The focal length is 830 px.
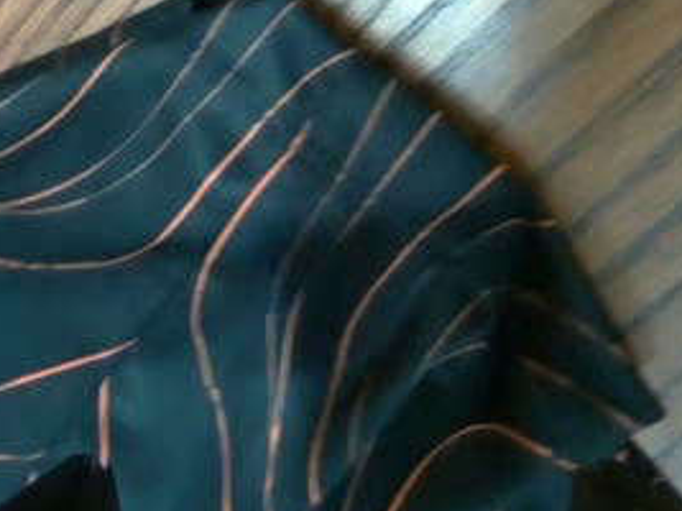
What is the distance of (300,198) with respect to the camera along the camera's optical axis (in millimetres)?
144

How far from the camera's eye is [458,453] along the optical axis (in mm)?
150

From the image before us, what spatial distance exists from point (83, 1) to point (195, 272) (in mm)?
53

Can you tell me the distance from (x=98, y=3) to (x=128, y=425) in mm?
83

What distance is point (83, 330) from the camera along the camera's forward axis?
0.547 feet

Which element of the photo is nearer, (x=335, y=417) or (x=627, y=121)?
(x=627, y=121)

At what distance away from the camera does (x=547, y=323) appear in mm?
138

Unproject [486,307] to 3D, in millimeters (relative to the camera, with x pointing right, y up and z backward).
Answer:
(25, -9, -141)

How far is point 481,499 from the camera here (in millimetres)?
152

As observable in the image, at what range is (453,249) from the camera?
14.0 centimetres

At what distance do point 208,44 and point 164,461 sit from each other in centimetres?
8.5

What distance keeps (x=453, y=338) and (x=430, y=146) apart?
0.03 meters

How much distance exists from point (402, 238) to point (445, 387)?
1.08 inches

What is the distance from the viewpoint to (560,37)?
0.13 metres

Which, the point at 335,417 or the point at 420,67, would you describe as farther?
the point at 335,417

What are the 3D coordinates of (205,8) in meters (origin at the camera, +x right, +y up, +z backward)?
(-0.023, 0.042, -0.137)

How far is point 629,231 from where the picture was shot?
135 millimetres

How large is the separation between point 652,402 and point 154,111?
0.323 ft

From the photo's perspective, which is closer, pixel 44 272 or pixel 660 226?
pixel 660 226

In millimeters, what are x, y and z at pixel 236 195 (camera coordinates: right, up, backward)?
(-18, 11, -146)

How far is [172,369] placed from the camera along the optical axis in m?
0.16
